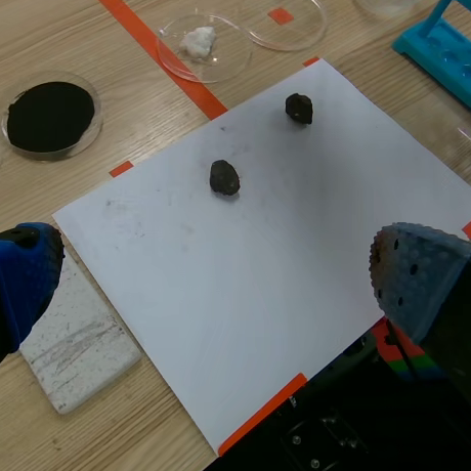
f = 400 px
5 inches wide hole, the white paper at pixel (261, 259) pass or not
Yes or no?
No
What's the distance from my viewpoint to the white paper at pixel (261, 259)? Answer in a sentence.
In camera coordinates, the white paper at pixel (261, 259) has a depth of 30.9 centimeters.
